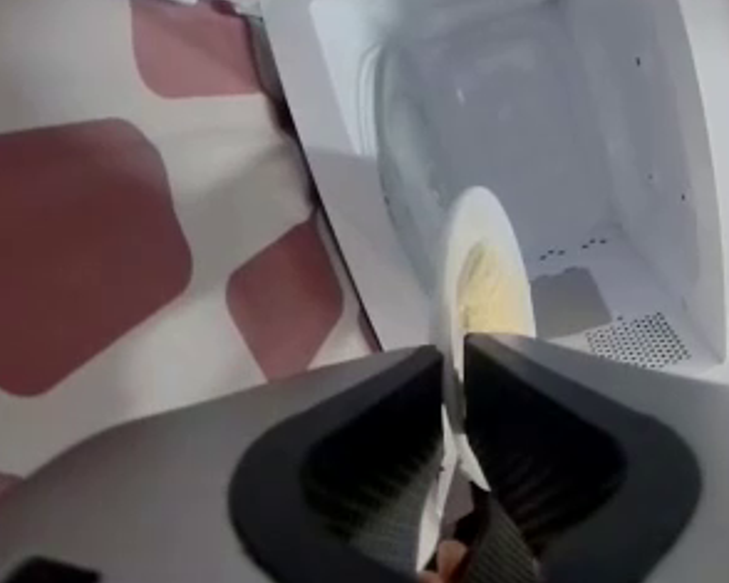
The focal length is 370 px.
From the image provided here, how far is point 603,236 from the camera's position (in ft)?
1.165

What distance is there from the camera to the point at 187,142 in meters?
0.150

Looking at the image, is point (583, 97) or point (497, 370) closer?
point (497, 370)

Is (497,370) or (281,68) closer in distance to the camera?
(497,370)

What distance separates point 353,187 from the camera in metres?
0.194

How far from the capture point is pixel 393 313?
23.3cm

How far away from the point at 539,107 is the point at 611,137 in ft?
0.310

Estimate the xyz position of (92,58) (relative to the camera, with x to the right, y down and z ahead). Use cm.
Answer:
(-10.5, -7.5, 10.9)

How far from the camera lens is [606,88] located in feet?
0.740

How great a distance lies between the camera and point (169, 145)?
143mm

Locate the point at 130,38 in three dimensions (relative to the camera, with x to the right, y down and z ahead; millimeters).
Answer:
(-100, -92, 120)

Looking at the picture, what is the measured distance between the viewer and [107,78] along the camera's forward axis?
11.6 cm

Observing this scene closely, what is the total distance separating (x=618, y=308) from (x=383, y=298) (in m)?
0.193

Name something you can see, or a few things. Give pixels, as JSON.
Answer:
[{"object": "plate", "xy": [482, 269]}]

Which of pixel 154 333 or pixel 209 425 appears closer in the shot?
pixel 209 425

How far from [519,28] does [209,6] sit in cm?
29.5

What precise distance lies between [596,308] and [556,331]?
3.9cm

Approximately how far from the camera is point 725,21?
8.5cm
